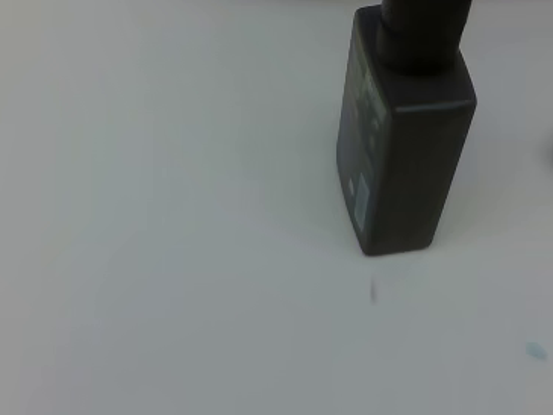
**What's the z-distance of pixel [417, 330] from the camera? Report lengths in inches. Answer in JSON.**
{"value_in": 15.6}

**how about pixel [397, 377], is it farther than 10 inches from the camera
Answer in JSON.**
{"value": true}

**Which one's nearer, pixel [26, 14] or pixel [441, 62]? Answer in JSON.**
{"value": "pixel [441, 62]"}

**Find the distance between pixel [485, 176] and the camera. Report lengths in inches. Answer in JSON.**
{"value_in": 17.7}

